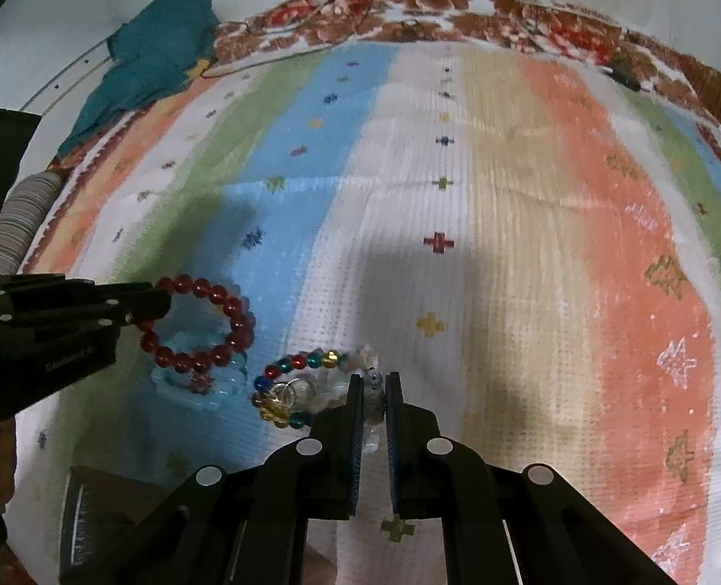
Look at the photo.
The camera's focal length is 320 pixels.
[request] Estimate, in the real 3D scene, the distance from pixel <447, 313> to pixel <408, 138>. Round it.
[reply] around 18 cm
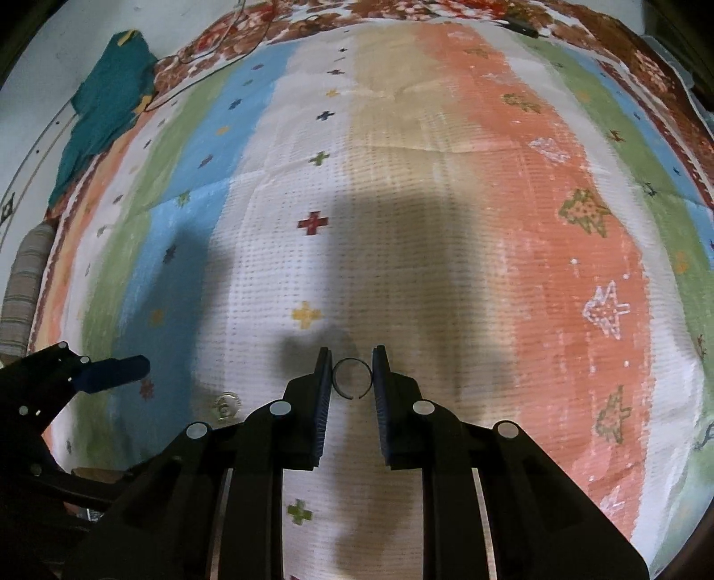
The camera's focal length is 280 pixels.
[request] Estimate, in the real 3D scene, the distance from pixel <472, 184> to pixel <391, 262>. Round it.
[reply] around 8 cm
